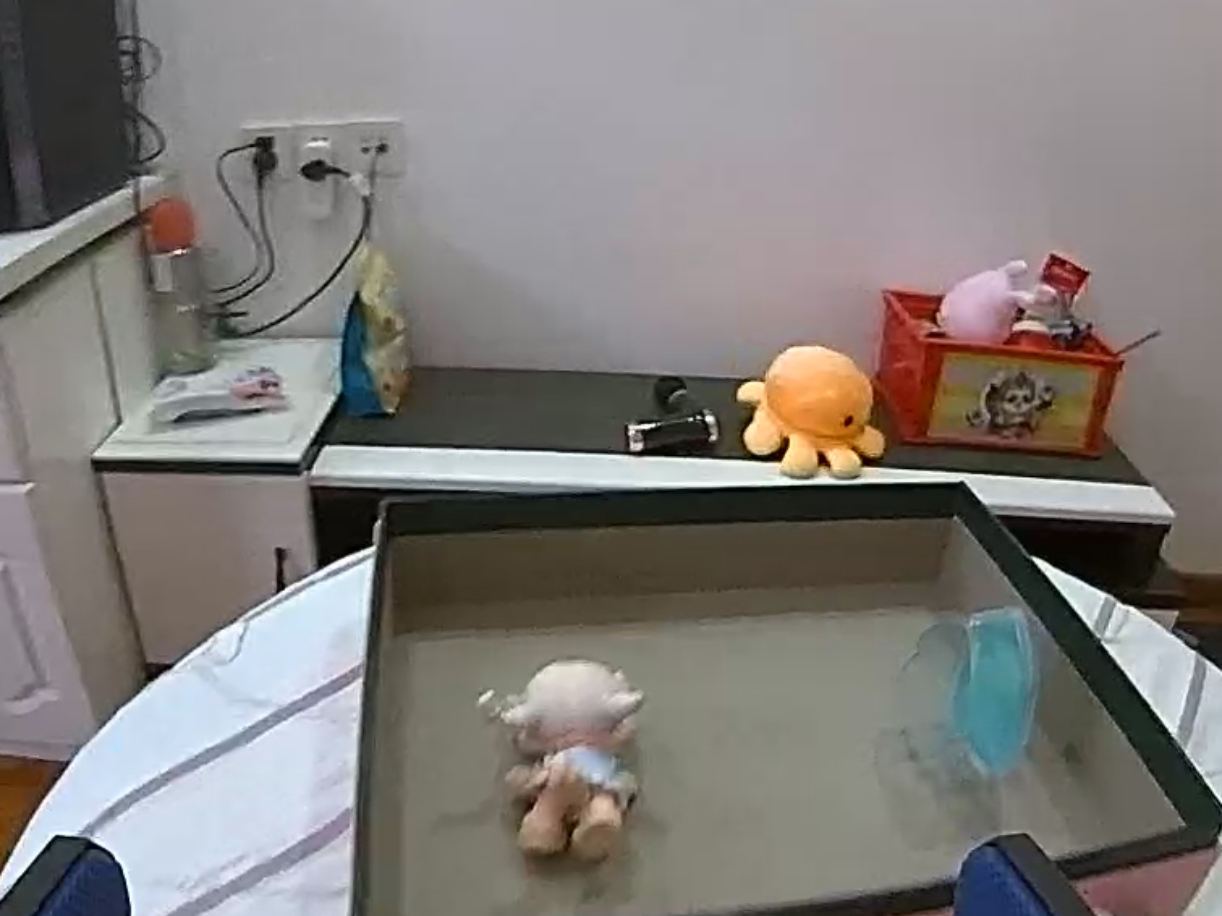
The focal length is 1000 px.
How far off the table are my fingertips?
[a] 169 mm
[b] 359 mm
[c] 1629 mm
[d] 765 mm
a
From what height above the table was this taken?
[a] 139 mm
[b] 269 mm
b
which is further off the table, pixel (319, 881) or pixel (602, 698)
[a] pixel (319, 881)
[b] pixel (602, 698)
b
